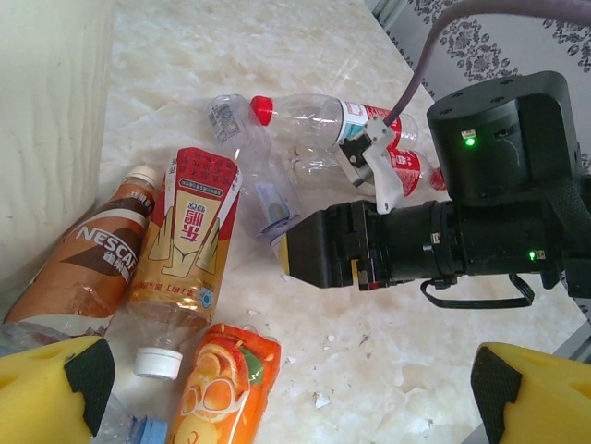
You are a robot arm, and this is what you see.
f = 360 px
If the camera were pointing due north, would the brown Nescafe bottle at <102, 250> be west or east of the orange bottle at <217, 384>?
west
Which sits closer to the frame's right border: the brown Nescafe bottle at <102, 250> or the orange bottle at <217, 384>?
the orange bottle
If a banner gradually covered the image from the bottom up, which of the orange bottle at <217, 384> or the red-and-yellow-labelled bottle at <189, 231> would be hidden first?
the orange bottle
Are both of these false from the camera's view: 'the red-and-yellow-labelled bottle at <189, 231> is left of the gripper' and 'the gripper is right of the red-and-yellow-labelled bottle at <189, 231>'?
no
